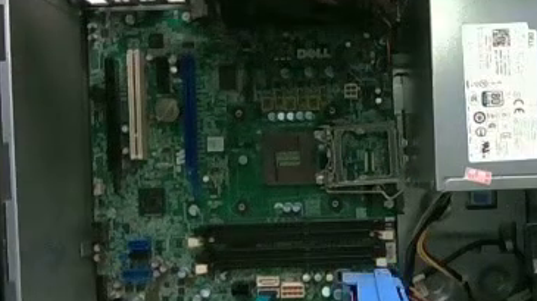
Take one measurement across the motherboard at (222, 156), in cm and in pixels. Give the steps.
Actual size ≈ 24.5 cm
Endpoints: (92, 159), (400, 154)
Size in the image = √((400 - 92)² + (159 - 154)²) = 308 px
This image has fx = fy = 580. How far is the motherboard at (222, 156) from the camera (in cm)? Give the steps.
Distance from the camera = focal length × actual size / size in the image = 580 × 24.5 / 308 = 46.1 cm
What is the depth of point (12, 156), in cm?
31.6
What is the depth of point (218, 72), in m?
0.466
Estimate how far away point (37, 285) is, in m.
0.356
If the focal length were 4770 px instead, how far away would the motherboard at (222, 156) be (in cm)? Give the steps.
Distance from the camera = focal length × actual size / size in the image = 4770 × 24.5 / 308 = 379.4 cm
